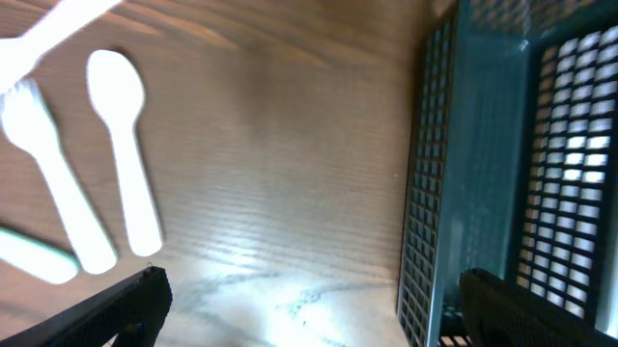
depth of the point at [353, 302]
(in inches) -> 11.3 in
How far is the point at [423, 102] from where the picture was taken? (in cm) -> 25.1 cm
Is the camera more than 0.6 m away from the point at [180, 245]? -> No
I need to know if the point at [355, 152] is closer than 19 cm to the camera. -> No
